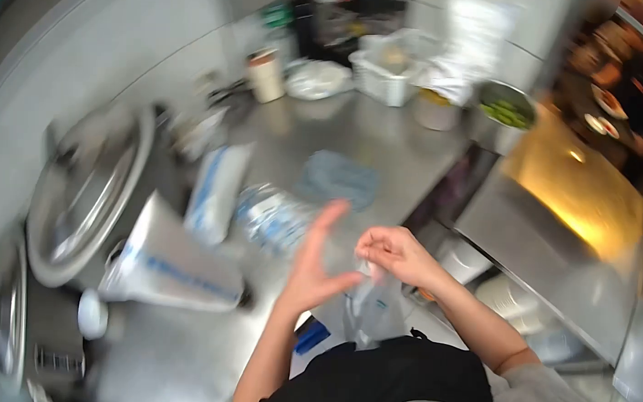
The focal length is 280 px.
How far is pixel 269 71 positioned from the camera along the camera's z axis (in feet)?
2.428

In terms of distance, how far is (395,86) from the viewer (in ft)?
2.225

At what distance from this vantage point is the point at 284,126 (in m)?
0.898

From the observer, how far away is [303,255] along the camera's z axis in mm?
333

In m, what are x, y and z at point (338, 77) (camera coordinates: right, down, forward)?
(0.041, -0.346, 0.736)

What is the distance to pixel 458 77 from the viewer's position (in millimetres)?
549

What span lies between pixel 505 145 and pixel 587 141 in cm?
40.0

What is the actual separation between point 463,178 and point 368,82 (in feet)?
1.451

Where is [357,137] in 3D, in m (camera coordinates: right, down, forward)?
(0.108, -0.195, 0.836)

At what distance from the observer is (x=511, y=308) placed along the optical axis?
23.08 inches

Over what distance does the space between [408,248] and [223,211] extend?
0.402m

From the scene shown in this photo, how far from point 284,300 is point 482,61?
67.7cm

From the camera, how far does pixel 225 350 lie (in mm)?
495

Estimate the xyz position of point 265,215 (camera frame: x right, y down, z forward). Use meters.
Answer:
(-0.118, 0.030, 0.586)

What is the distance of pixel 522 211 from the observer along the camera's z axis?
0.606m

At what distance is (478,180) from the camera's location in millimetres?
890

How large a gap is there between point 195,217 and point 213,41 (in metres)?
0.516
